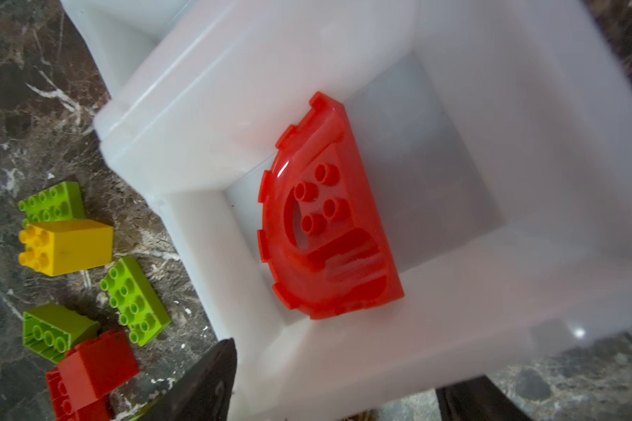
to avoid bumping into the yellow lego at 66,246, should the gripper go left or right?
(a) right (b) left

a

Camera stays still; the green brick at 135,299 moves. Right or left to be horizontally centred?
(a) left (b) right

b

